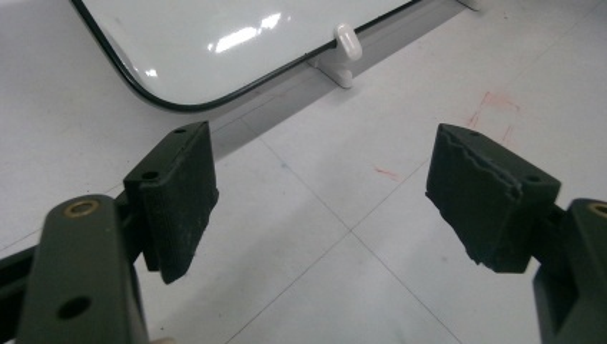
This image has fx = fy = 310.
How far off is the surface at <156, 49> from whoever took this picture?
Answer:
approximately 13.6cm
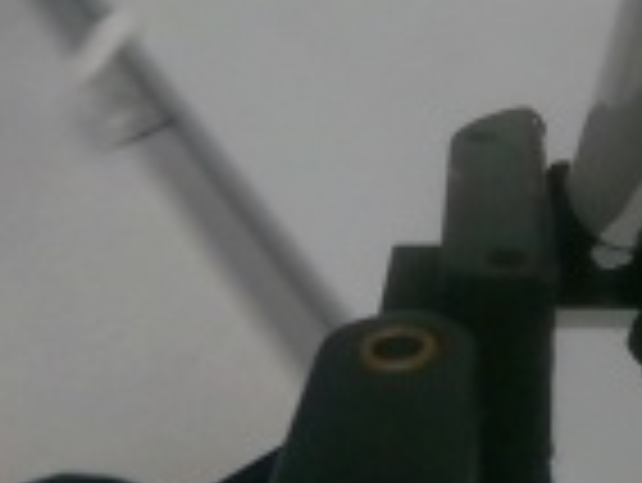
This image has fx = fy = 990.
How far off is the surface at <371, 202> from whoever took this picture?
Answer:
approximately 21.0cm
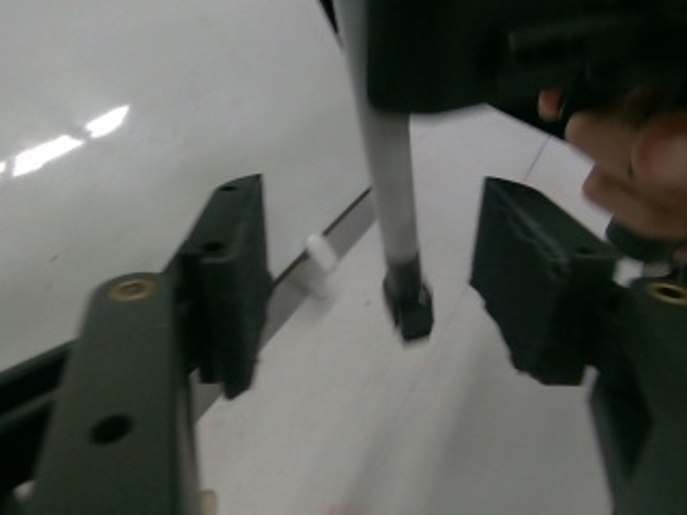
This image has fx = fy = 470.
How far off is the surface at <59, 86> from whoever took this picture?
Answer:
approximately 16.8cm
